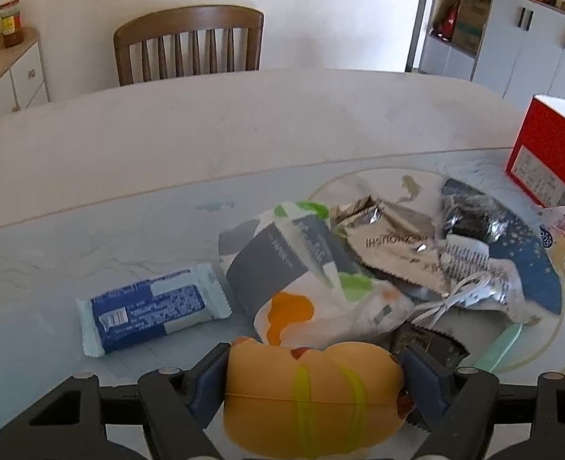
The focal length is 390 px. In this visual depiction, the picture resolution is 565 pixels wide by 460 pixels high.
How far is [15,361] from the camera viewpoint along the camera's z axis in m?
0.199

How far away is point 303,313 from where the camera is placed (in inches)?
8.00

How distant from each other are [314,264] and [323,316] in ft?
0.105

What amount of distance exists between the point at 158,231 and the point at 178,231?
0.054 ft

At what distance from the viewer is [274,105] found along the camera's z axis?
0.478 meters

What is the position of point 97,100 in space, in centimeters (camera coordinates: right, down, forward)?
(-26.3, -18.4, 48.9)

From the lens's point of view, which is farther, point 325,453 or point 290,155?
point 290,155

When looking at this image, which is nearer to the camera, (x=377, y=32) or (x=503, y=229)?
(x=503, y=229)

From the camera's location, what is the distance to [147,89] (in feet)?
1.689

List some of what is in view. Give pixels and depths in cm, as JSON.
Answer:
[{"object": "blue packet", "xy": [154, 314], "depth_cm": 22.7}, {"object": "table", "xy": [270, 127], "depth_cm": 42.8}, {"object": "yellow toy", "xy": [311, 401], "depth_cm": 10.8}]

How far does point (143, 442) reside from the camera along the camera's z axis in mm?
167

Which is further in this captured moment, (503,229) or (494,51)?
(494,51)

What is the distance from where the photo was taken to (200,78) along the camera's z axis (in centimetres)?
54.4

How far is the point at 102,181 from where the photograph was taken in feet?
1.130

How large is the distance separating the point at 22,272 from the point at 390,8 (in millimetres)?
1525

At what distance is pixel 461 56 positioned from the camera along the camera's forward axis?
199.6cm

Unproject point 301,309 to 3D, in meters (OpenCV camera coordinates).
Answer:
(0.010, 0.042, 0.204)

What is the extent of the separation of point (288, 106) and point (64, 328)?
1.204 feet
